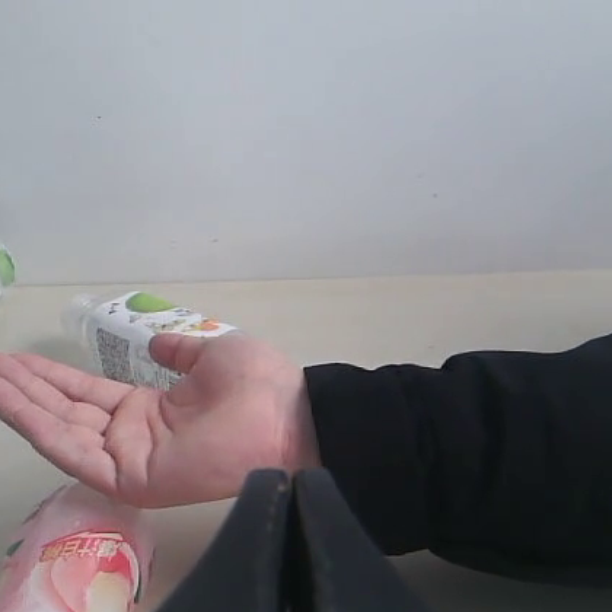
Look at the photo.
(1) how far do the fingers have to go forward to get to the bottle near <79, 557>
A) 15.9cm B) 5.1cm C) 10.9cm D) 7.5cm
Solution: A) 15.9cm
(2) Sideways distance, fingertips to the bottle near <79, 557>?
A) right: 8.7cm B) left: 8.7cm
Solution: B) left: 8.7cm
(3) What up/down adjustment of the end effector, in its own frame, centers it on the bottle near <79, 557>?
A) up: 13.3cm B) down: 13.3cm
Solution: B) down: 13.3cm
